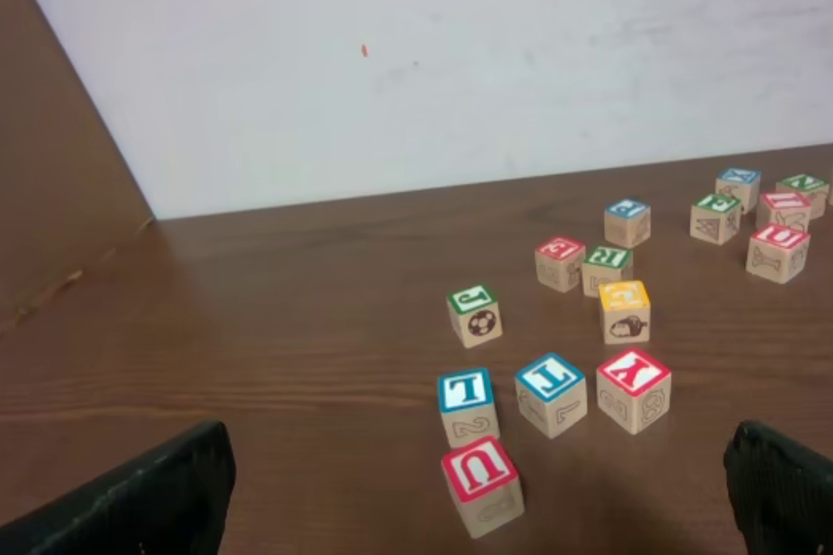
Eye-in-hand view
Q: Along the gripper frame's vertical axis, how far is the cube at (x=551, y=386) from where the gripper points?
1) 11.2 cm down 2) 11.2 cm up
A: 1
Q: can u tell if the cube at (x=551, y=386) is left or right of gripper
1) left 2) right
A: 2
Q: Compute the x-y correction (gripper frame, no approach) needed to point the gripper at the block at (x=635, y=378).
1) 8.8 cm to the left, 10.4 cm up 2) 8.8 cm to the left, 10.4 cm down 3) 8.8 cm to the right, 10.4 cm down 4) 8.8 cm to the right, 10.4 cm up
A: 3
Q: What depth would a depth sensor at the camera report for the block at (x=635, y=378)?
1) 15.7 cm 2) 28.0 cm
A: 2
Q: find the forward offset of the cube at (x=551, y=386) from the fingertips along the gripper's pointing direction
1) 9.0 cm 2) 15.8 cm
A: 2
